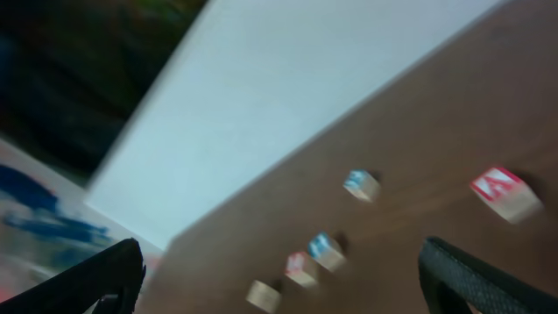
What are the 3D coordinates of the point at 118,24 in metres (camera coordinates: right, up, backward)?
(-0.417, 0.345, -0.728)

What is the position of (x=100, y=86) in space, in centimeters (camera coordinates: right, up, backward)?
(-53.9, 21.3, -84.6)

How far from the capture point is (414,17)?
0.52 m

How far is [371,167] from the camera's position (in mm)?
447

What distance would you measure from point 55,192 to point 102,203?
161 mm

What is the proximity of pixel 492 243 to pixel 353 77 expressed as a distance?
17.15 inches

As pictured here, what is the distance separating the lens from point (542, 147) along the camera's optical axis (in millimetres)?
268

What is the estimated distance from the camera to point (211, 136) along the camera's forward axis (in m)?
0.80

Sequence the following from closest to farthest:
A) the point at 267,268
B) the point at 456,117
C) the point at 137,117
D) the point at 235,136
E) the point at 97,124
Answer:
the point at 456,117
the point at 267,268
the point at 235,136
the point at 137,117
the point at 97,124

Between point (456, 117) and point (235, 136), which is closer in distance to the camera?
point (456, 117)

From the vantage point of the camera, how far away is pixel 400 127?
1.488ft

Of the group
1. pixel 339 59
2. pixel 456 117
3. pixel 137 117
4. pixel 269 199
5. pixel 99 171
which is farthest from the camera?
pixel 99 171

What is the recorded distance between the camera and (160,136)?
849 millimetres

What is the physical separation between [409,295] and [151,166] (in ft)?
2.84

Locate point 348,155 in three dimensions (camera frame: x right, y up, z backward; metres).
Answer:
(0.126, 0.002, -0.522)

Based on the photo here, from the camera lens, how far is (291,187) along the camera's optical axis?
0.62m

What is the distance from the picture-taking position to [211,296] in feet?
1.90

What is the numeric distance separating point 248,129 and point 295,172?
193mm

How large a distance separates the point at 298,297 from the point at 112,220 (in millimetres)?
1057

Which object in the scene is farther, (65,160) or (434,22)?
(65,160)

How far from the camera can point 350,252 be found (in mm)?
370

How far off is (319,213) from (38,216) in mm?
1101

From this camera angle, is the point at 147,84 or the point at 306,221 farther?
the point at 147,84
